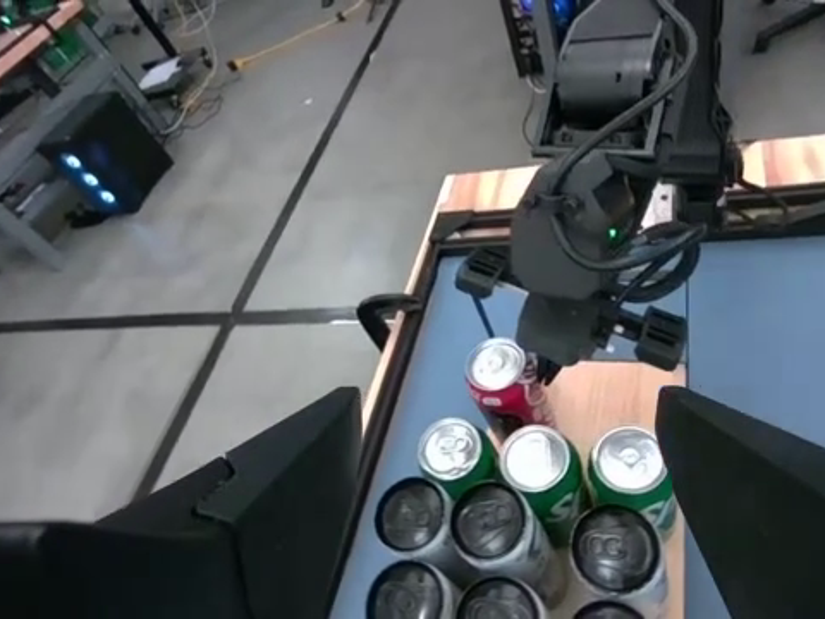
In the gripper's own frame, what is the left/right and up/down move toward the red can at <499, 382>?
Right 25 mm; down 168 mm.

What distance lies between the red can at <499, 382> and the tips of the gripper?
Roughly 383 mm.

